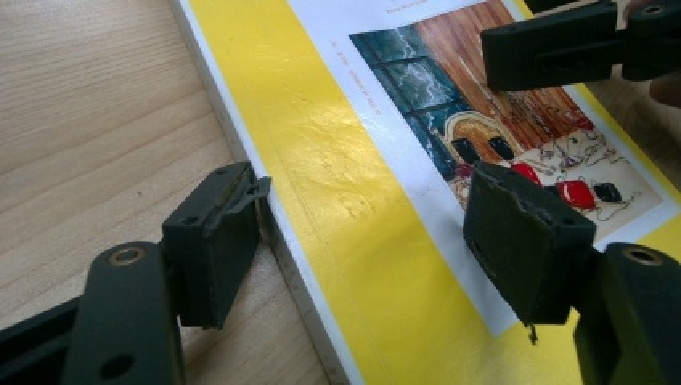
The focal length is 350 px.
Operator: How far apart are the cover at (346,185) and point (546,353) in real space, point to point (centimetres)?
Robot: Close to 7.0 cm.
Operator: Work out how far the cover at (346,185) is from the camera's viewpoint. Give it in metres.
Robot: The camera is 0.098 m from the cover at (346,185).
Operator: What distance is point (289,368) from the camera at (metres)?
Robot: That's 0.094 m.
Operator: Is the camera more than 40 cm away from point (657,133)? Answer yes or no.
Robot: No
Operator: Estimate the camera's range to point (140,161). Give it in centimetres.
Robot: Approximately 11.0 cm.
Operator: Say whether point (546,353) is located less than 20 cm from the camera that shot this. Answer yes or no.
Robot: Yes
